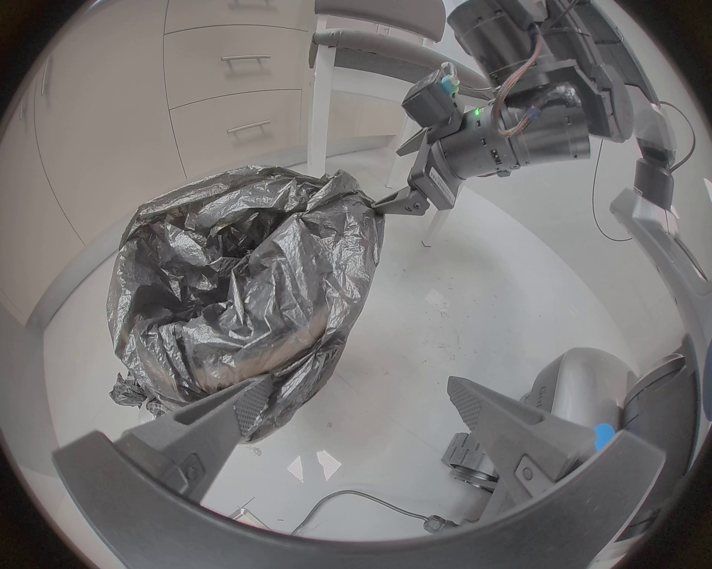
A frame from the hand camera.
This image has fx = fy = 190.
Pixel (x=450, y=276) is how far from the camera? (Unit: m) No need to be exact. approximately 0.51 m
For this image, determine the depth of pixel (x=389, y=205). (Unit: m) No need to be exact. approximately 0.17 m
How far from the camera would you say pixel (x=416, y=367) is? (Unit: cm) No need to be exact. approximately 35 cm
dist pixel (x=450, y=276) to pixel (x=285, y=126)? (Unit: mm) approximately 768 mm
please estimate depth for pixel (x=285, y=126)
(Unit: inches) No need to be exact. approximately 22 in
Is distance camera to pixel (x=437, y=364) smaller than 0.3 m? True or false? false
